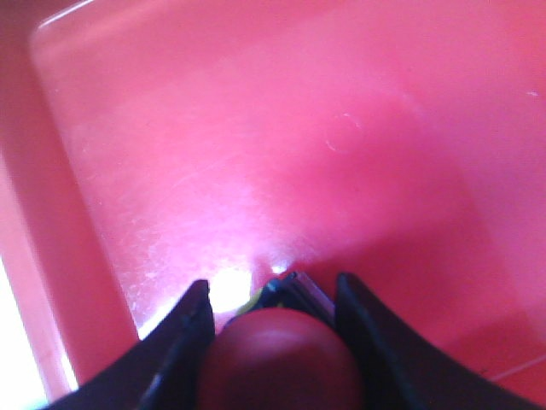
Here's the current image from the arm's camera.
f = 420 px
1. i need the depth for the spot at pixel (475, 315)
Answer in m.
Roughly 0.161 m from the viewpoint.
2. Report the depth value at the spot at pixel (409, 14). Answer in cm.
The spot at pixel (409, 14) sits about 17.7 cm away.
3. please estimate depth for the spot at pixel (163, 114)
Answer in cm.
That's 18.5 cm.
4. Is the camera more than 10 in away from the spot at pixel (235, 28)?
no
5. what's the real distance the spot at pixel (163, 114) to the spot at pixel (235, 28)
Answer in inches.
I get 1.9 in.
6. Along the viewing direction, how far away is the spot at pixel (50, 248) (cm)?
Approximately 16.0 cm.
